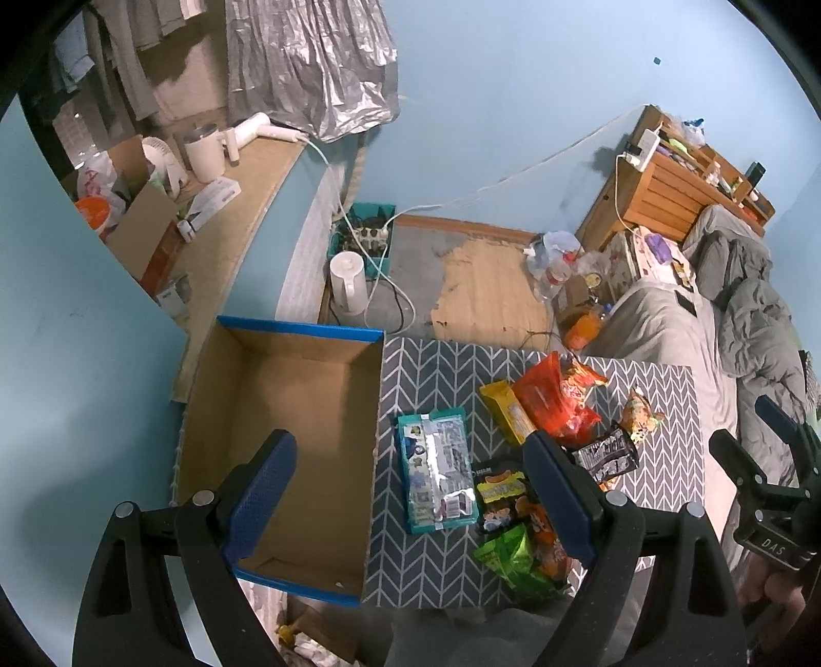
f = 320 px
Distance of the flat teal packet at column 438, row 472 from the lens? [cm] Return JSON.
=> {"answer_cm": 37.3}
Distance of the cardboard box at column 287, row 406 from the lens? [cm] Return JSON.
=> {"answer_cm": 40.9}
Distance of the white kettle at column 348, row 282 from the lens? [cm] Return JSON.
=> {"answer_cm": 103.1}
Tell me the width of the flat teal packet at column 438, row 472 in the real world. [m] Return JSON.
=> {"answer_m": 0.089}
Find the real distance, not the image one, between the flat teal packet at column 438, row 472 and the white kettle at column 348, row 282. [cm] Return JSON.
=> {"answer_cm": 79.2}
